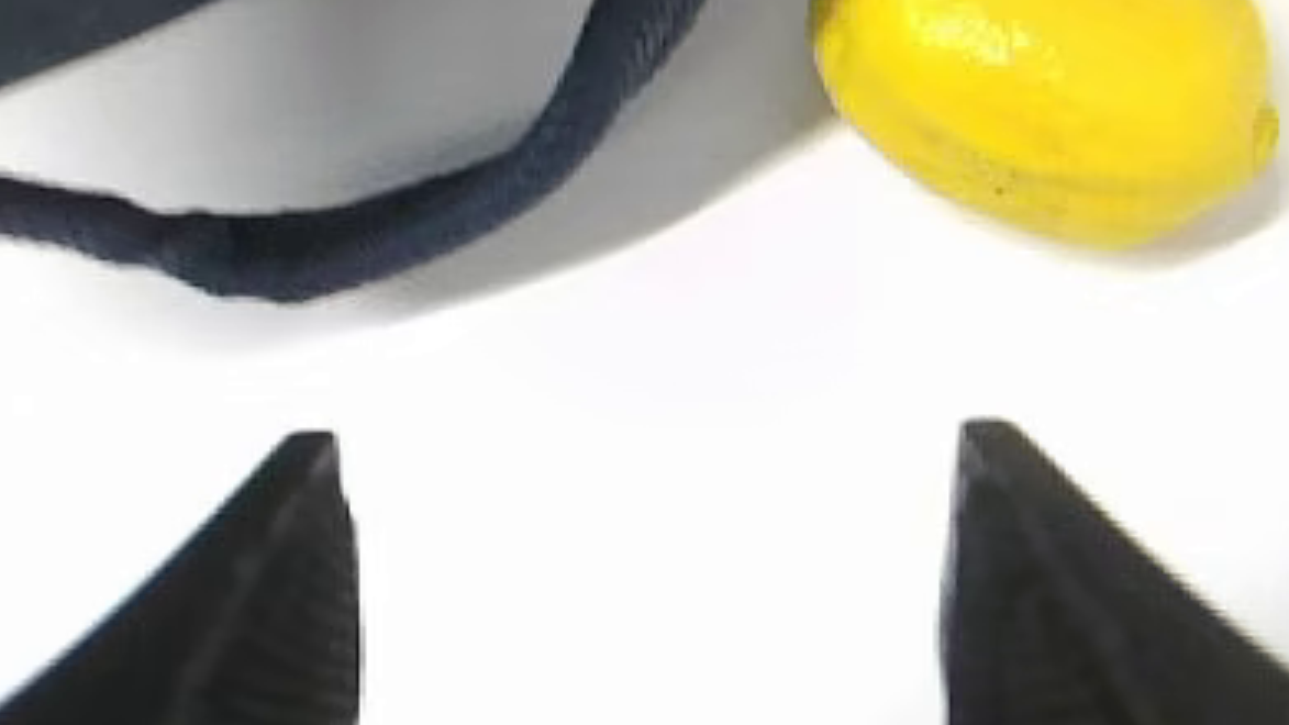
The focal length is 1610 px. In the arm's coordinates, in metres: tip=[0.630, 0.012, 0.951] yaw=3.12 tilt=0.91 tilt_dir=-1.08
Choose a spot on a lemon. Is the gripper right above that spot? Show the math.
Lemon: pixel (1043, 51)
Where the gripper would land: (1191, 650)
Error right in the image ≈ -0.001 m
Error up in the image ≈ 0.088 m
Image right, in the arm's axes = (cos(yaw), sin(yaw)) = (cos(3.12), sin(3.12)) = (-1.000, 0.022)
Image up, in the arm's axes = (-sin(yaw), cos(yaw)) = (-0.022, -1.000)
Move = error right × image right + error up × image up = -0.001 × (-1.000, 0.022) + 0.088 × (-0.022, -1.000) = (-0.001, -0.088) m
Target = tip + move = (0.630, 0.012) + (-0.001, -0.088) = (0.629, -0.076) m
Length of the move = √((-0.001)² + (-0.088)²) = 0.088 m
Lined up (within 0.02 m)? 0.088 ≥ 0.02, so no
